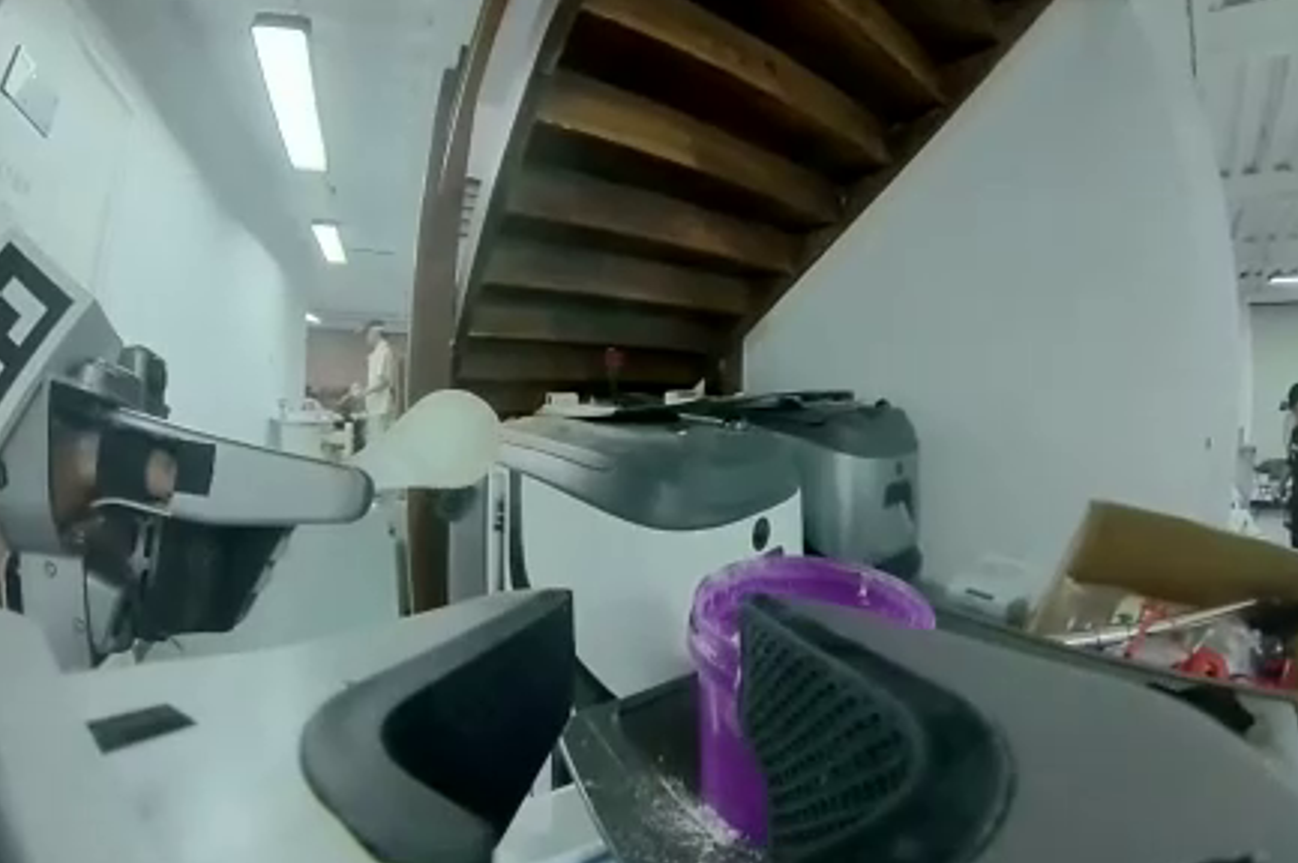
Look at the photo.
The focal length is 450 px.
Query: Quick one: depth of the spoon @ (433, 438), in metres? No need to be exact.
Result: Around 0.20 metres.
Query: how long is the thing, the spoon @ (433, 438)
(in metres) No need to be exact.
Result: Approximately 0.06 metres.
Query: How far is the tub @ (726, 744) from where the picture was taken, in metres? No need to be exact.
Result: Roughly 0.25 metres.
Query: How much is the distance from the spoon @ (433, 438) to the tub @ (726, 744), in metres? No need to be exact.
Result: approx 0.27 metres
